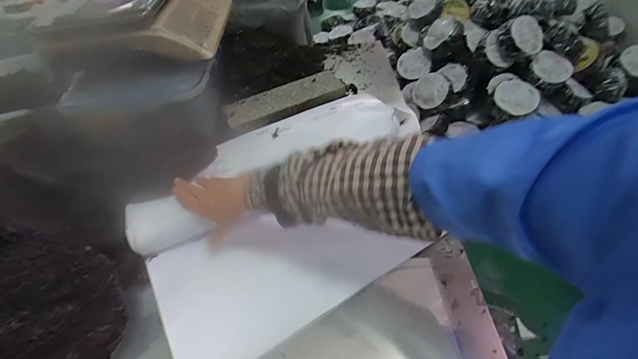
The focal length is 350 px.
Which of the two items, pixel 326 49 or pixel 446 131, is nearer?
pixel 326 49

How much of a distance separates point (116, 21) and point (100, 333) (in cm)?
53.1

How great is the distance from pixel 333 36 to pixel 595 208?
7.932 feet

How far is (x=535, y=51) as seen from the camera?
4.560 ft

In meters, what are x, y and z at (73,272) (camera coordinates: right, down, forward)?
(-0.316, 0.120, 0.446)

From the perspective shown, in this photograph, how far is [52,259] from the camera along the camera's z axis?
0.44m

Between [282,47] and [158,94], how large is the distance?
1.277 ft

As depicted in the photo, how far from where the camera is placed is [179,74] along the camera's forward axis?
2.277ft

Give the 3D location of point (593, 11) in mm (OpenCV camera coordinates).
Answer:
(1239, -758, 1563)

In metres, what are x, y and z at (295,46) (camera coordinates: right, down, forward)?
(-0.071, -0.401, 1.043)

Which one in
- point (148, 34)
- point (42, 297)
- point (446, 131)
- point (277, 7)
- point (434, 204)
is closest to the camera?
point (434, 204)

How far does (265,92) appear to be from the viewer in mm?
878

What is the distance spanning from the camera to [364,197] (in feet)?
1.14

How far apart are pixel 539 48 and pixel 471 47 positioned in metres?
0.26

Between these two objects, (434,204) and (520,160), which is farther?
(434,204)

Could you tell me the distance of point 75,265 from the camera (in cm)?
44.9

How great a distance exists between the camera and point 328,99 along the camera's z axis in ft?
2.82

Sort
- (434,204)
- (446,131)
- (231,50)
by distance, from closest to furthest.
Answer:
(434,204)
(231,50)
(446,131)

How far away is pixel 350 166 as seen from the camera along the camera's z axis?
0.37 m

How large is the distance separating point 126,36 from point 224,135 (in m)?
0.26

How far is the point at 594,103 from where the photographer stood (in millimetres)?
1429

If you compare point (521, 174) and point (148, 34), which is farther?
point (148, 34)

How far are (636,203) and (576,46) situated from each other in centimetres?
157.5
